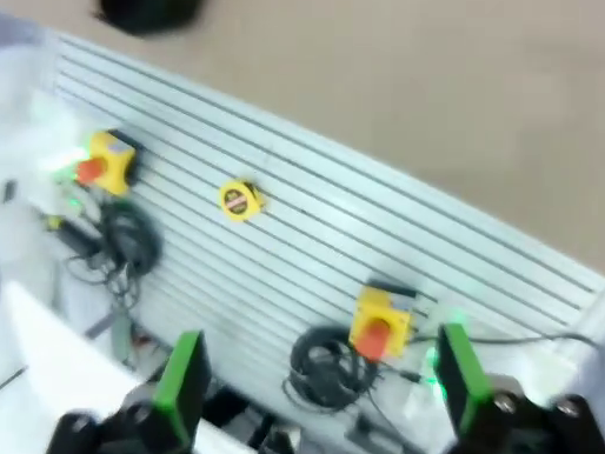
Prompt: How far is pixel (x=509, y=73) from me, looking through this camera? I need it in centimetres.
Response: 29.3

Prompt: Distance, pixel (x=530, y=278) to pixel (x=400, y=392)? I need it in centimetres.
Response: 27.4

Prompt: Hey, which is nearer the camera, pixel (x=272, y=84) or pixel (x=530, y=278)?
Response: pixel (x=272, y=84)

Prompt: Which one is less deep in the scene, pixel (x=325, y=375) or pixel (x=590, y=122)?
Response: pixel (x=590, y=122)

